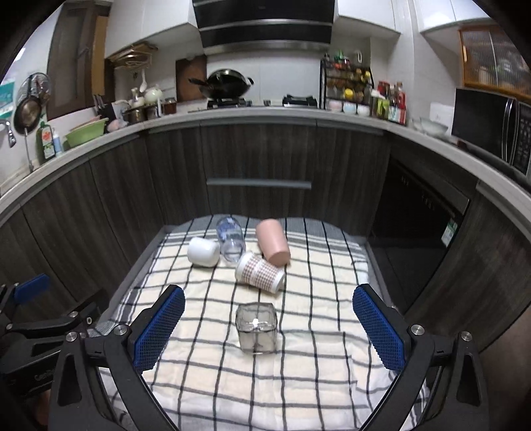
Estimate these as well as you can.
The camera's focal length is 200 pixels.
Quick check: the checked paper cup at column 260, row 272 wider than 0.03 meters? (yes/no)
yes

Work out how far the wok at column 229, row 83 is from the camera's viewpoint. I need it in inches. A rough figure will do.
~37 inches

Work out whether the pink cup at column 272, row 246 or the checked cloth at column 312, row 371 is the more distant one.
the pink cup

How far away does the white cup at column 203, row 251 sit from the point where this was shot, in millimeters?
~465 millimeters

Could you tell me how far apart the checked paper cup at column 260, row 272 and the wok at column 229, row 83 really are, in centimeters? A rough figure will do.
~109 centimeters

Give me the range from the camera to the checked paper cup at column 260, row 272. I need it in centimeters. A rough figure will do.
~42 centimeters

